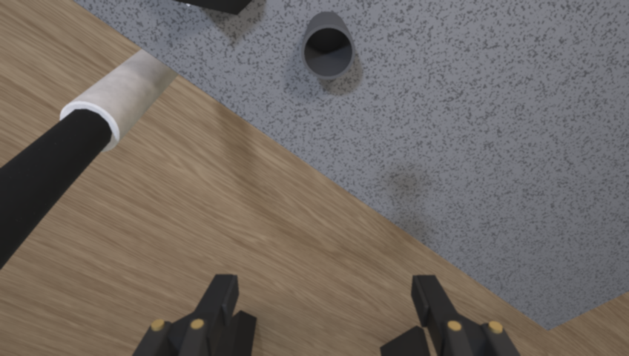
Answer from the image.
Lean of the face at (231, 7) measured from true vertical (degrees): 21
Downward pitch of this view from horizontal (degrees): 55
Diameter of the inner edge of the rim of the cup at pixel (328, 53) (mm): 57
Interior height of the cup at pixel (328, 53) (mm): 94
